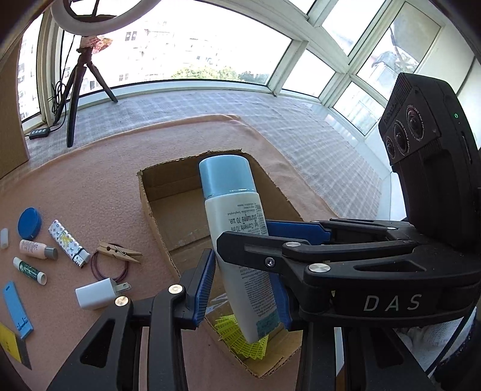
For the white charger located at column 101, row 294 to reach the blue lid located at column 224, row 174, which vertical direction in the image does it need to move?
A: down
B: up
=> B
Someone wants to drag the blue lid to the white charger. Do they drag it right or left in the picture?
A: left
B: right
=> A
From this view, does the blue lid appear wider than 5.1cm?
A: No
B: Yes
=> A
